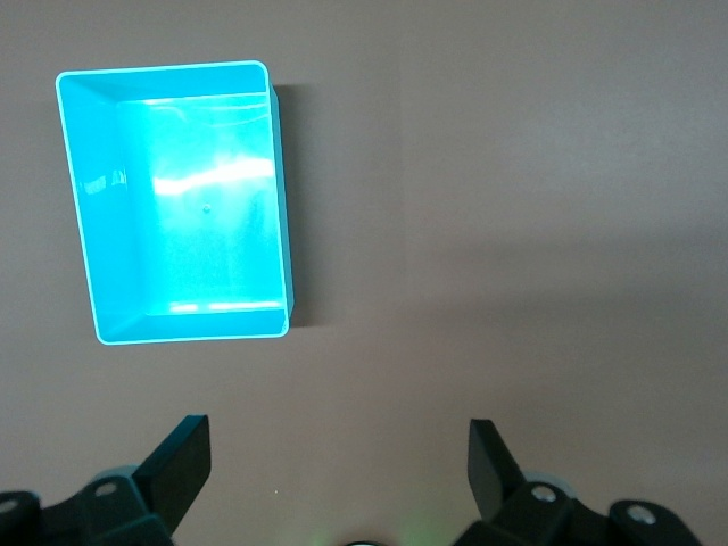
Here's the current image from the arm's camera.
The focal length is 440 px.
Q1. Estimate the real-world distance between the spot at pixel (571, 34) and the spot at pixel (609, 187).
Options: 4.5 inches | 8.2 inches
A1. 8.2 inches

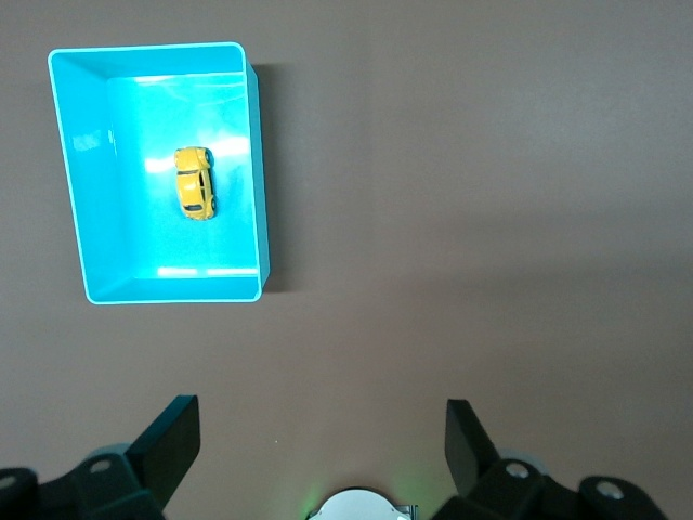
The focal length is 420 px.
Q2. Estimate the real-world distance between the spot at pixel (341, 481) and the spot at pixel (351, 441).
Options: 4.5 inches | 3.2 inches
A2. 3.2 inches

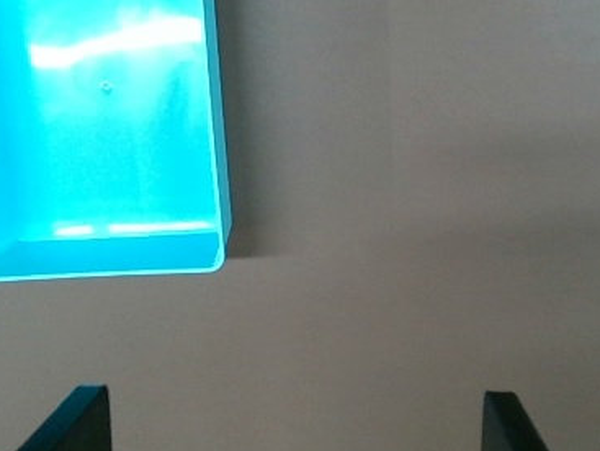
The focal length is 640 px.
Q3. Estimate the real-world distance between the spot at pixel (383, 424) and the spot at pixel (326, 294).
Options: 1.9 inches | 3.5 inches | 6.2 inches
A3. 6.2 inches

